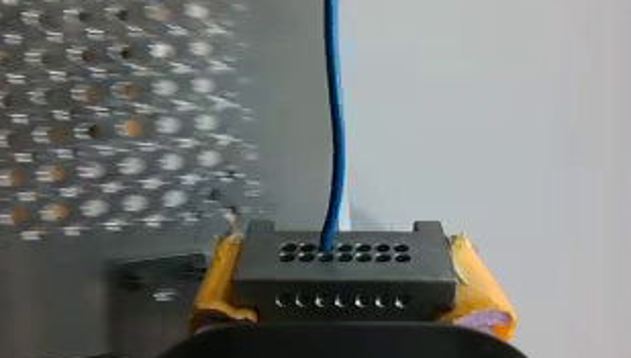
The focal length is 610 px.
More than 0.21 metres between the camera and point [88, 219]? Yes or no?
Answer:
Yes.
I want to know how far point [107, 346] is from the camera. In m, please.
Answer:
0.330
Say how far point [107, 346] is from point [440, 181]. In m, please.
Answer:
0.212
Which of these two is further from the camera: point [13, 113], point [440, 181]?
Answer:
point [440, 181]
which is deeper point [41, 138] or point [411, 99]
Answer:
point [411, 99]
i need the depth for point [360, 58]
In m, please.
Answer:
0.366
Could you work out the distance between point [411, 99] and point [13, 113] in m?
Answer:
0.219
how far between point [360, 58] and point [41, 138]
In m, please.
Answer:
0.180
